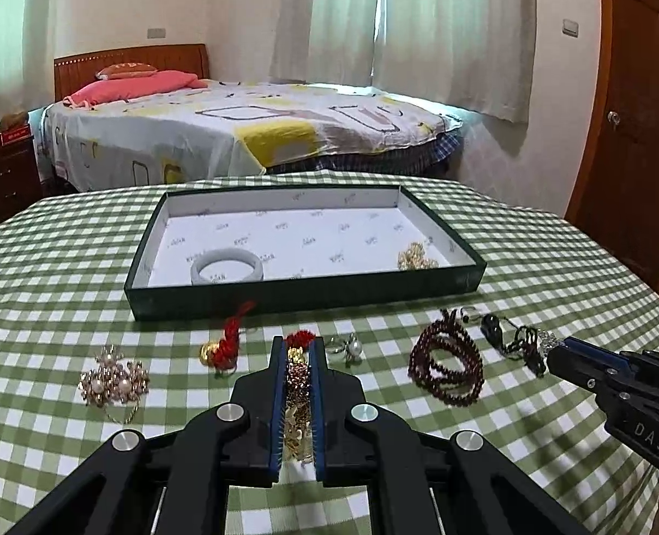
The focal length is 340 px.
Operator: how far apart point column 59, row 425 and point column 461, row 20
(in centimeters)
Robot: The real-world distance between point column 59, row 425 and point column 461, row 20 is approximately 198.7cm.
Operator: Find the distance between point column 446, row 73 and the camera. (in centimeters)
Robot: The distance from the camera to point column 446, row 73 is 146.9cm.
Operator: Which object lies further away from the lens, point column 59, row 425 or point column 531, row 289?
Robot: Of the pair point column 59, row 425 and point column 531, row 289, the one farther out is point column 531, row 289.
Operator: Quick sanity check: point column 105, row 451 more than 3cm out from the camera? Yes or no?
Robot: Yes.
